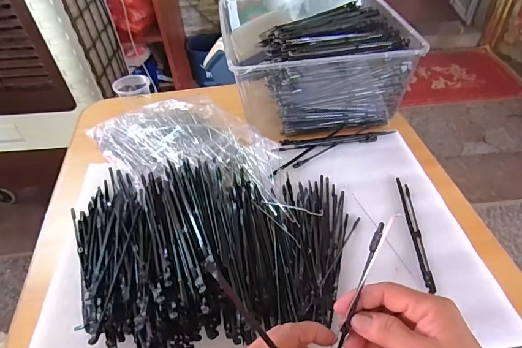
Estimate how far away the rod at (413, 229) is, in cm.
46.5
